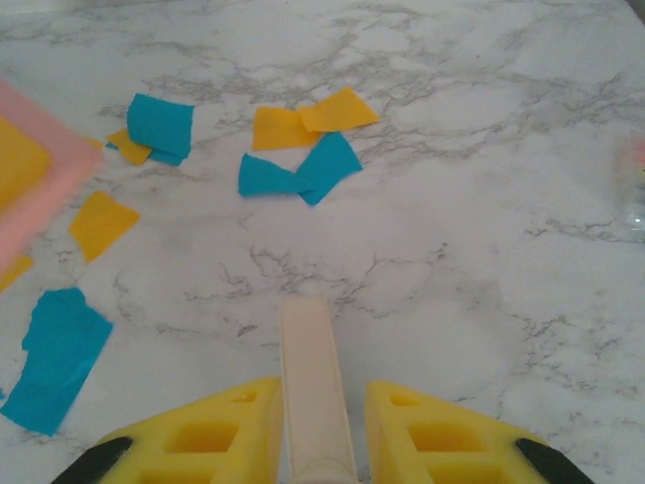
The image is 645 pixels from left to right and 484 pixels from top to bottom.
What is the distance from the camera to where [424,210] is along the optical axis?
1.025 feet

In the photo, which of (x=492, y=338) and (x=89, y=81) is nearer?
(x=492, y=338)

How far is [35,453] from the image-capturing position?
24.0 centimetres

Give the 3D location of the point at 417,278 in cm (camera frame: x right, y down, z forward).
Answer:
(6.9, 2.4, 28.6)

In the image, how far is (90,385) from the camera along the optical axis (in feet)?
0.84

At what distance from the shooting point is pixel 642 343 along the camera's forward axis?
0.854ft

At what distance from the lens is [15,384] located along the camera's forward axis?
0.26 metres

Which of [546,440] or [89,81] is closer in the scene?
[546,440]

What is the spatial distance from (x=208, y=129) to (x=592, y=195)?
0.33 metres

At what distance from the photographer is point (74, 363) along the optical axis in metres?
0.26

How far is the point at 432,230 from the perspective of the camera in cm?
30.4

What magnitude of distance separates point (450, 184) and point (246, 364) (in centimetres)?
21.1

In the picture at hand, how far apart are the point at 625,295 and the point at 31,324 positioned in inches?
16.48

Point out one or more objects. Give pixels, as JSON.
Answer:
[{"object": "pale handle", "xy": [311, 363]}]

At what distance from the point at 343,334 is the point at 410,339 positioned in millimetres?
45

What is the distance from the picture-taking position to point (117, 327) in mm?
275

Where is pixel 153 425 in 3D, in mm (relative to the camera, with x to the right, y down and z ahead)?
(-29, 31, 68)

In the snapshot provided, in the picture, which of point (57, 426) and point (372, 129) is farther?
point (372, 129)
